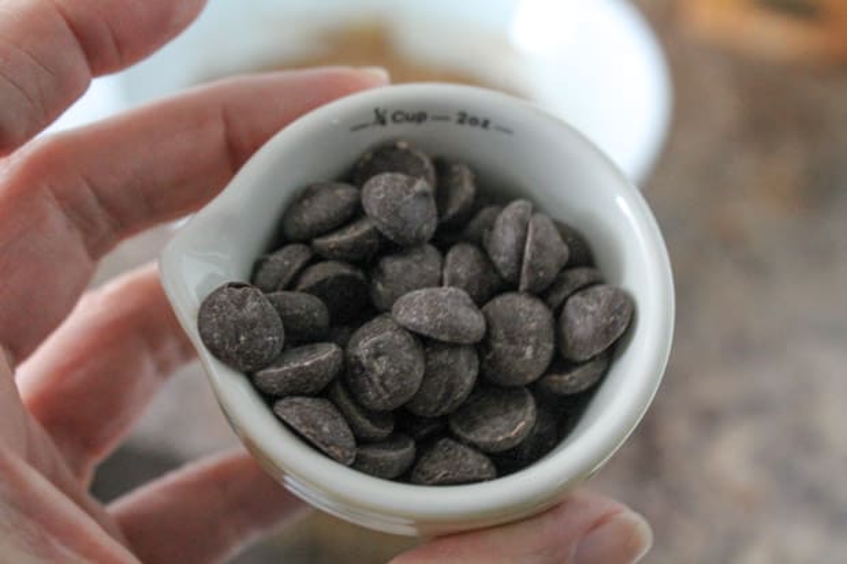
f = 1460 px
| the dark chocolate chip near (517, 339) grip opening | 1.1 centimetres |
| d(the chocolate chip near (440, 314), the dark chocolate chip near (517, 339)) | 1.0 centimetres |
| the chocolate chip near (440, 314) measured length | 1.1 centimetres |
